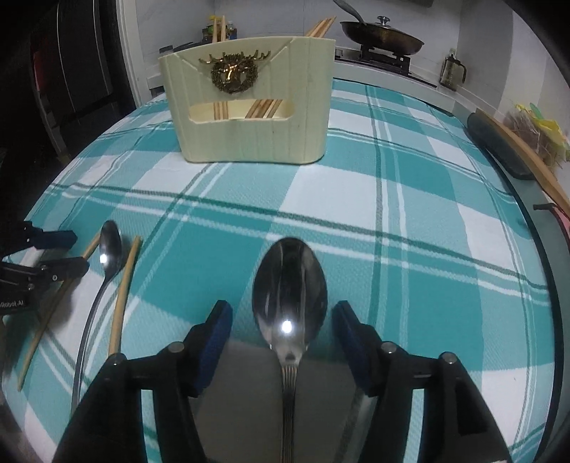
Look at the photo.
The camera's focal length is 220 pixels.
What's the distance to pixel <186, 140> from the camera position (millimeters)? 192
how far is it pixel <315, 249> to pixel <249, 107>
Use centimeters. 13.2
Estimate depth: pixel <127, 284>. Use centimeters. 12.8
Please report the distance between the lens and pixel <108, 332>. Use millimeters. 108
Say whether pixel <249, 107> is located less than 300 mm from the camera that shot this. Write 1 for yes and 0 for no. 1
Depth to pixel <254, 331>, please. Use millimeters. 117
